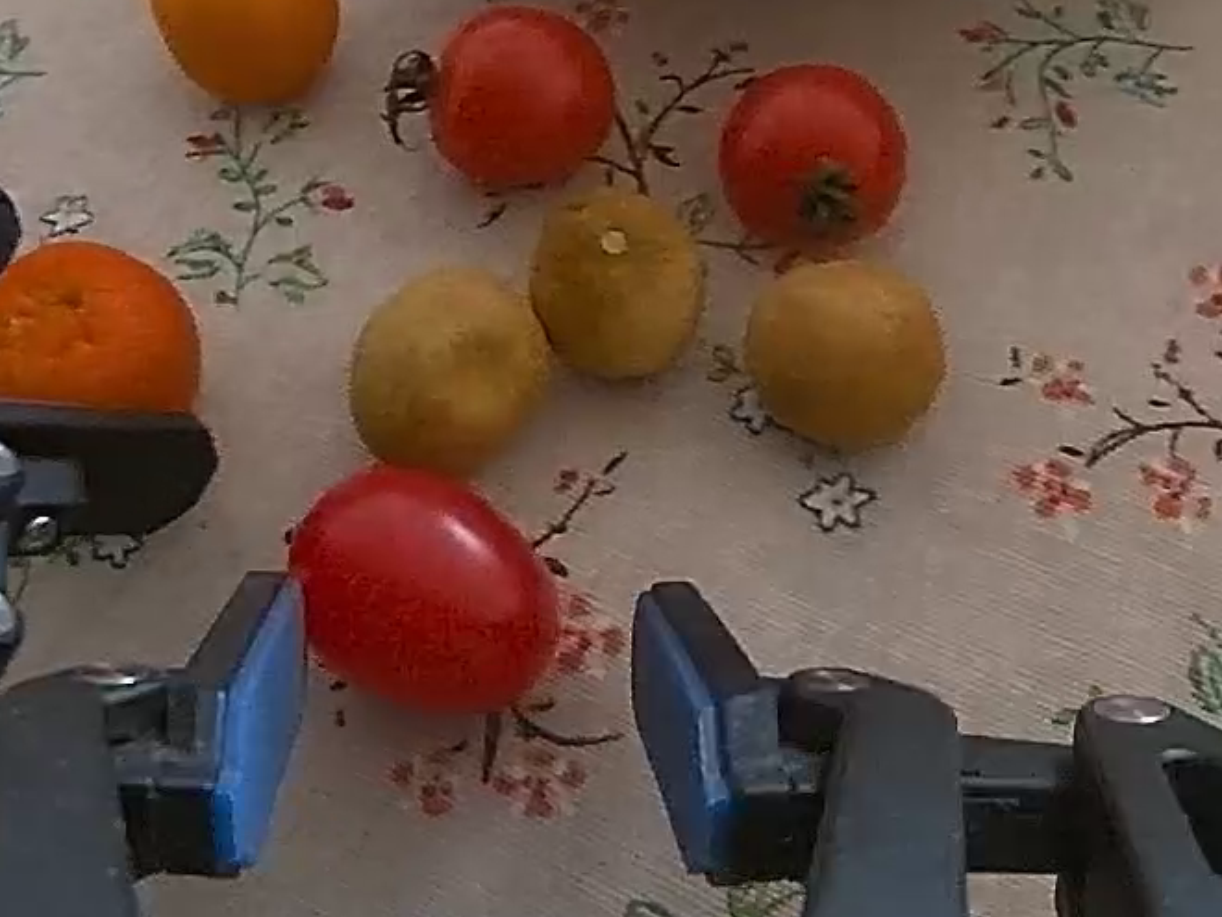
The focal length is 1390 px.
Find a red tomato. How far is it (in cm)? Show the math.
Location: (426, 597)
Edges: (320, 498), (519, 697)
Apparent span = √((519 − 320)² + (697 − 498)²) = 281 px
Real span ≈ 3.2 cm
Depth = focal length × real span / apparent span = 1390 × 3.2 / 281 = 15.8 cm
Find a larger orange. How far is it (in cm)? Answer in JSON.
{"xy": [76, 321], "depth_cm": 18.6}
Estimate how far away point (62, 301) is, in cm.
18.9
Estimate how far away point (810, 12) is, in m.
0.237
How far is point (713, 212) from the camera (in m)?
0.216
